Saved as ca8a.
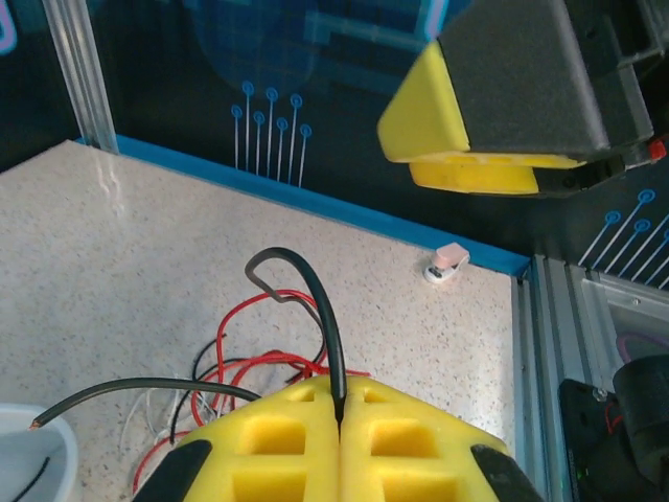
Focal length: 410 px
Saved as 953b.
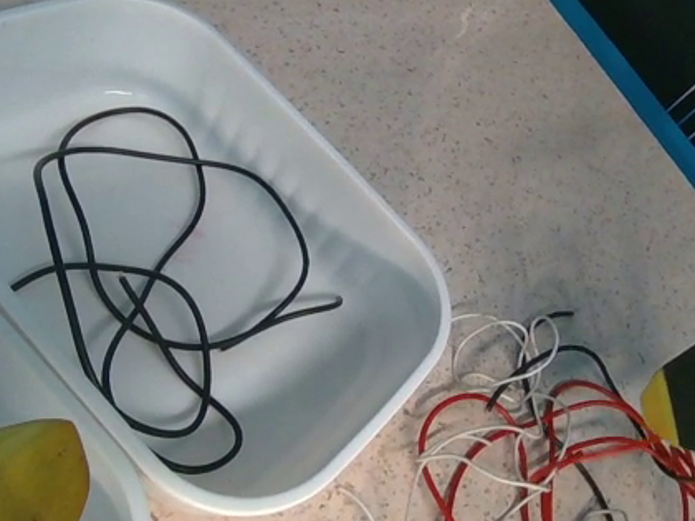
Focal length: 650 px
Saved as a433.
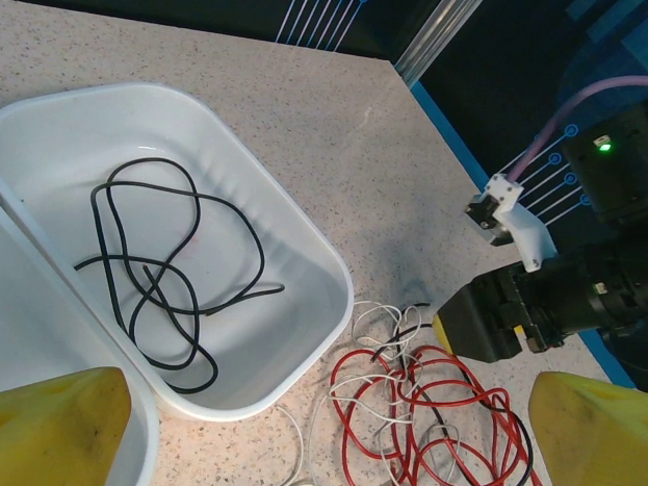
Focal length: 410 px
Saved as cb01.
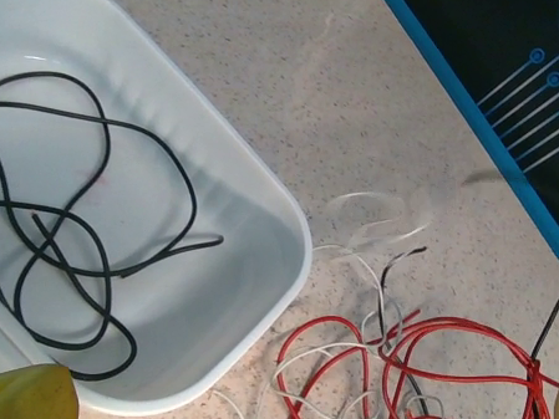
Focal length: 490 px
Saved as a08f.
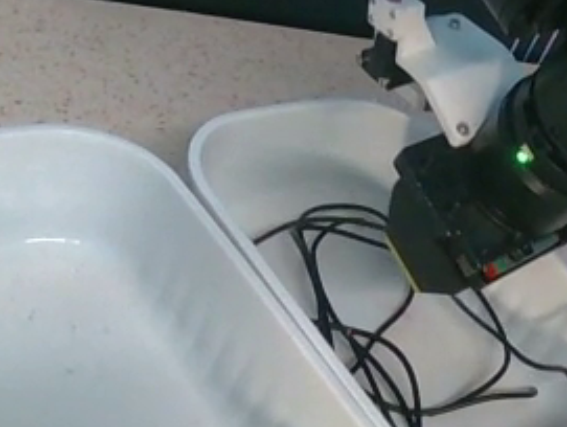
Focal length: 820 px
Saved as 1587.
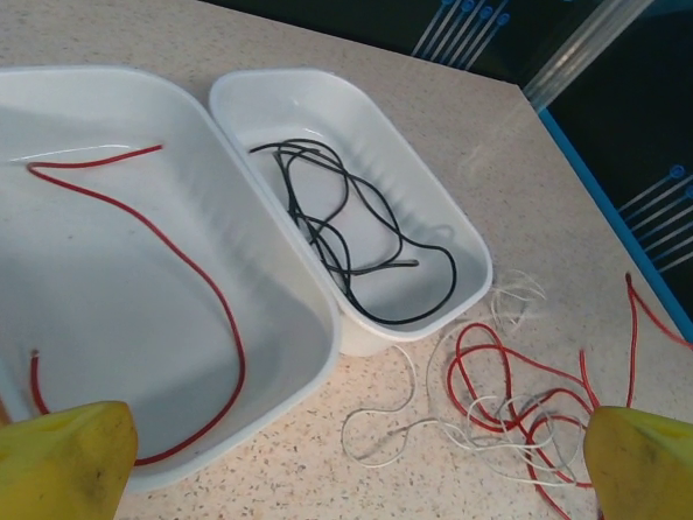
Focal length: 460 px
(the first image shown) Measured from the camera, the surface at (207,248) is 502 millimetres away.
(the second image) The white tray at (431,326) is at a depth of 301 millimetres.
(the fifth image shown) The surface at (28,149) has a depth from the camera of 379 millimetres.
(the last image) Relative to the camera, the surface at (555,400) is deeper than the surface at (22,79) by 144 millimetres.
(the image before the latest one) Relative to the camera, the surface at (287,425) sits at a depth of 342 millimetres.
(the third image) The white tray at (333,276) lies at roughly 315 millimetres from the camera.
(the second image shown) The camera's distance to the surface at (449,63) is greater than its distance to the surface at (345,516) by 211 millimetres.
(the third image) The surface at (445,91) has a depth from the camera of 709 millimetres.
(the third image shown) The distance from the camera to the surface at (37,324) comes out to 238 millimetres.
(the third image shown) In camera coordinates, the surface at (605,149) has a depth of 240 millimetres.
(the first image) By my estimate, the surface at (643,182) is 483 millimetres from the camera.
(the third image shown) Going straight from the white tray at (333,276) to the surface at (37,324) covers 195 millimetres.
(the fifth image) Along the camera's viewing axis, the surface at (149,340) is 387 millimetres out.
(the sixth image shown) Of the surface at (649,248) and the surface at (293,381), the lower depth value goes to the surface at (293,381).
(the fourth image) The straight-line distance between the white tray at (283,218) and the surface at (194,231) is 63 millimetres.
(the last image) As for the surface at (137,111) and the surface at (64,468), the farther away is the surface at (137,111).
